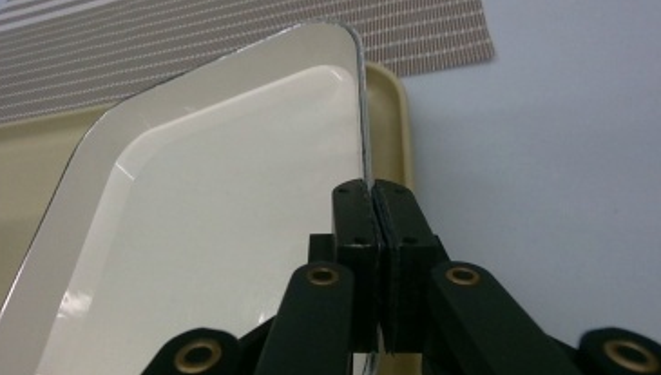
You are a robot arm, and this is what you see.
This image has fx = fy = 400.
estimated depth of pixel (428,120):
0.172 meters
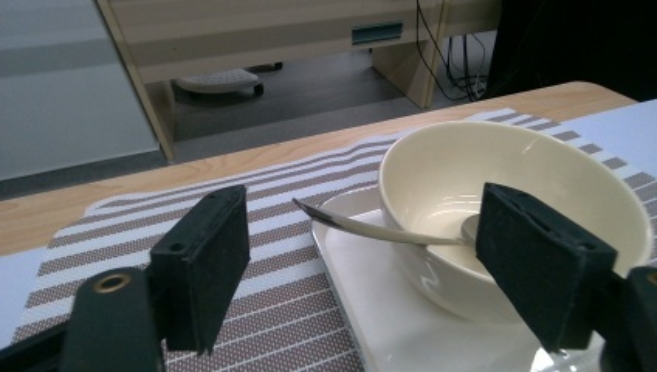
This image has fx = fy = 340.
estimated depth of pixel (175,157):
1.368 meters
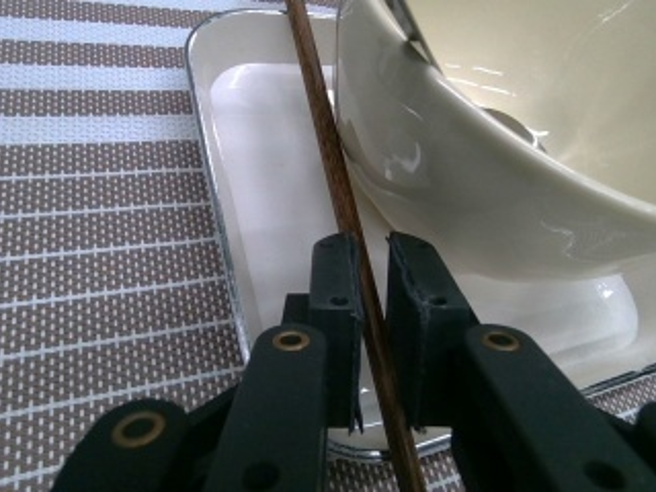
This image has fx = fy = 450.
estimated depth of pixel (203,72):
0.147 meters
